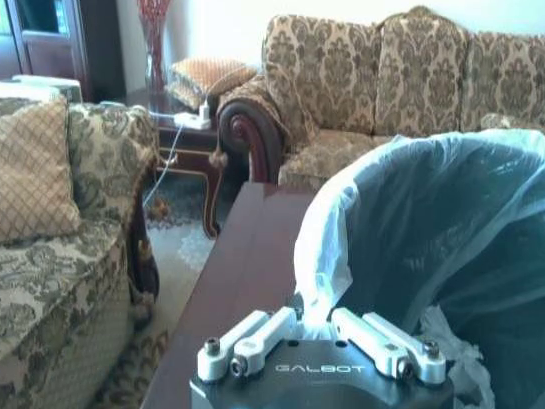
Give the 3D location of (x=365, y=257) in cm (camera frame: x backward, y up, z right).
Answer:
(-23.3, -2.9, 6.8)

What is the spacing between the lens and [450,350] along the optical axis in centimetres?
27.6

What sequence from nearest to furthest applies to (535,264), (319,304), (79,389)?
(319,304) → (535,264) → (79,389)

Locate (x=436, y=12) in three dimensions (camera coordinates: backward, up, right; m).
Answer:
(-2.175, 1.009, 1.148)

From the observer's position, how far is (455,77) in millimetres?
1990

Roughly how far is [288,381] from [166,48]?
2751 mm

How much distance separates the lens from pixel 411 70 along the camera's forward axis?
2.018 meters

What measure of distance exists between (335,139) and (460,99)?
87.0 centimetres

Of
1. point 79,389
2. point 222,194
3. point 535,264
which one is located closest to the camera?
point 535,264

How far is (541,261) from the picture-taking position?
0.227 m

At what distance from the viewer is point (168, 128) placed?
1823 millimetres

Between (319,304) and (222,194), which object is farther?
(222,194)

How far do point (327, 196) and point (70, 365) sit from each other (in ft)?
3.459

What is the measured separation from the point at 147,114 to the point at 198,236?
77.4 centimetres

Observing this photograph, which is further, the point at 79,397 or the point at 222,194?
the point at 222,194

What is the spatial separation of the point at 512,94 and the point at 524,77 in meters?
0.101

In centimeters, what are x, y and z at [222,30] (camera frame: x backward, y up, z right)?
(-245.1, 98.3, -37.3)

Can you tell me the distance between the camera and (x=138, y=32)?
2557 millimetres

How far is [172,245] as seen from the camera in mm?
1936

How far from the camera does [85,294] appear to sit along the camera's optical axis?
3.163 feet

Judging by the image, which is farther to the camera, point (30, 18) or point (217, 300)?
point (30, 18)

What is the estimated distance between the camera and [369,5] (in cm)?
223.7

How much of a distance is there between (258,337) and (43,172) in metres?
1.215
